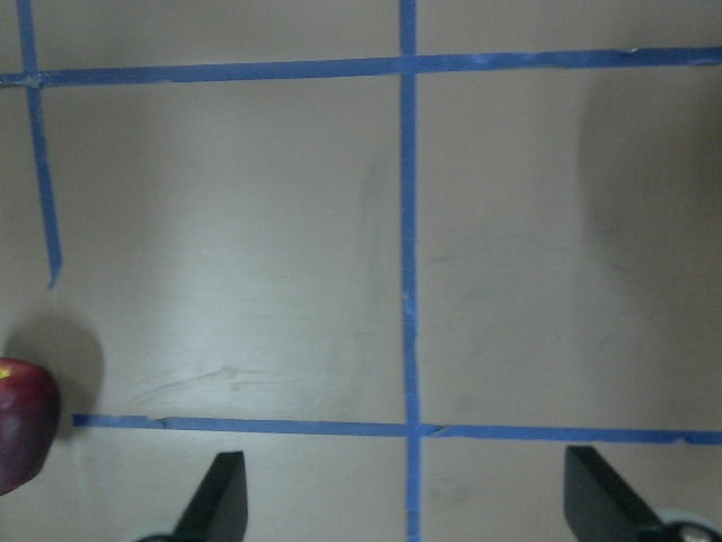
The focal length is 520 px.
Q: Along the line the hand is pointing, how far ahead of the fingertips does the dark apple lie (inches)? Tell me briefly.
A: Looks like 7.7in.
